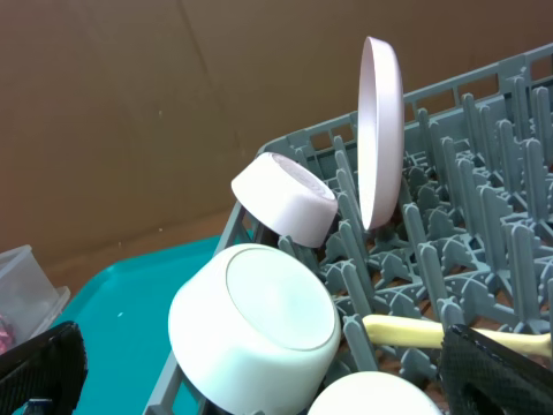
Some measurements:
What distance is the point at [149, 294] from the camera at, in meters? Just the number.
0.506
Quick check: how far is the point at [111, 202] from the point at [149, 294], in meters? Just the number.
0.262
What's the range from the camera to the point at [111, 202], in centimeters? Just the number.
68.9
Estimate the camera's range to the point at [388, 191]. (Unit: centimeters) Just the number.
30.7
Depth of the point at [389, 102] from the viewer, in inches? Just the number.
11.2
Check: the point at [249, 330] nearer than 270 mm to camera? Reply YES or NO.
YES
